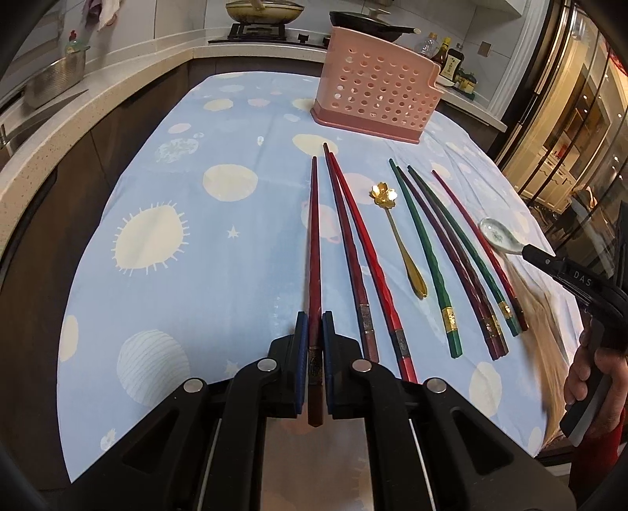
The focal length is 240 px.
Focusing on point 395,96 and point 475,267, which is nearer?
point 475,267

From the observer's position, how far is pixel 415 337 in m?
0.151

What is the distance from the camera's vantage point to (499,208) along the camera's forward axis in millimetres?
302

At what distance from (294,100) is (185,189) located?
0.270m

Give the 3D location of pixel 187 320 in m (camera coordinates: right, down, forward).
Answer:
(-0.076, 0.039, 0.128)

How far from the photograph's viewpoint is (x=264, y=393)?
0.215ft

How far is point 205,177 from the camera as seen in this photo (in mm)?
197

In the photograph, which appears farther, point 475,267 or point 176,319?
point 475,267

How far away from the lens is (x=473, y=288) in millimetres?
188

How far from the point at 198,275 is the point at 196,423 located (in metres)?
0.112

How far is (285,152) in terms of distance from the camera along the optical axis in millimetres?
242

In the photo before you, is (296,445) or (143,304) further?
(143,304)

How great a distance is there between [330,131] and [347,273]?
0.220 m

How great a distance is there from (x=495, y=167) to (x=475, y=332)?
19.15 inches

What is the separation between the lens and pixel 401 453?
0.125ft

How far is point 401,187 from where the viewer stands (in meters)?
0.250

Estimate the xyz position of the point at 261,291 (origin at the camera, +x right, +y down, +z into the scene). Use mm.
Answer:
(-34, 22, 150)

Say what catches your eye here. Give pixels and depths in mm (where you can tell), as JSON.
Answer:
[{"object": "gold flower spoon", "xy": [397, 232], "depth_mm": 207}, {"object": "dark red chopstick", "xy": [314, 244], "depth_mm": 178}, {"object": "kitchen counter", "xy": [79, 105]}, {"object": "pink perforated utensil holder", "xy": [376, 98], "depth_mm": 277}, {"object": "metal strainer", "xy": [54, 79]}, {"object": "blue cloth", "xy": [204, 235], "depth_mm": 164}]
